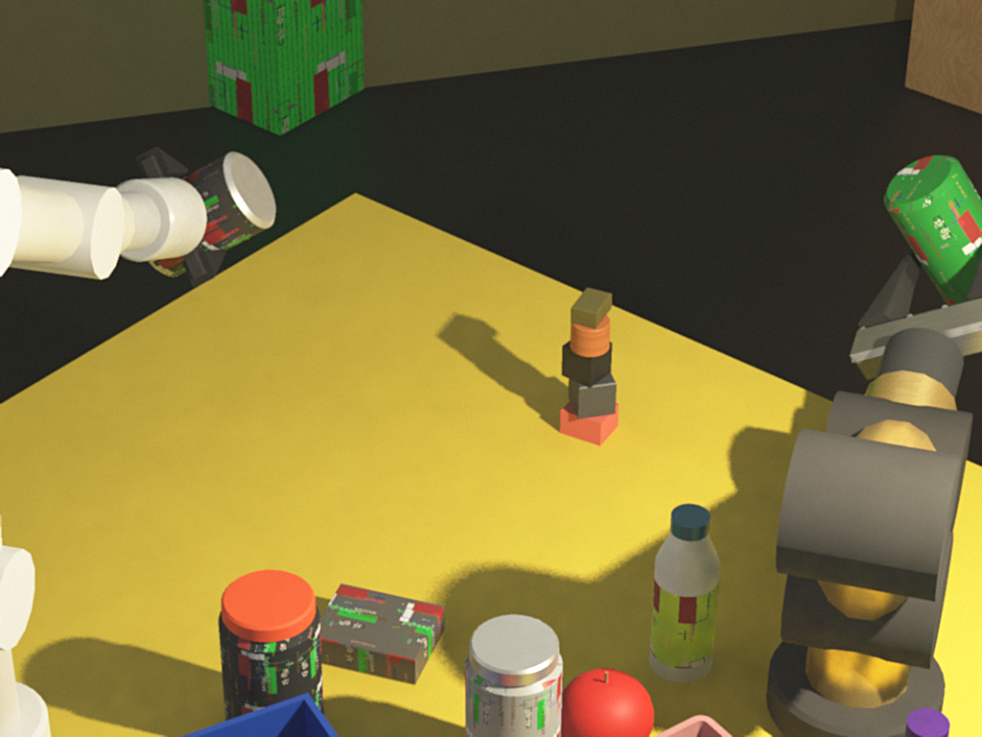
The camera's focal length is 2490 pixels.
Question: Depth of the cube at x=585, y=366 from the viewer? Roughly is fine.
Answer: 2.2 m

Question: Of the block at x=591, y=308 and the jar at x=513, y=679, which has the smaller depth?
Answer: The jar

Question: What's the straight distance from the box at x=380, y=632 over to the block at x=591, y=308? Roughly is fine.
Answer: 0.4 m

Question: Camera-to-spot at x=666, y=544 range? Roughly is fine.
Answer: 1.9 m

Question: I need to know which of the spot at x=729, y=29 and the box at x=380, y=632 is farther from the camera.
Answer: The spot at x=729, y=29

